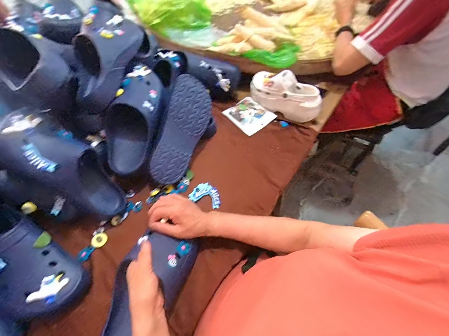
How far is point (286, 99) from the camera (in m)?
0.63
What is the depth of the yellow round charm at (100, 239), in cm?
48.3
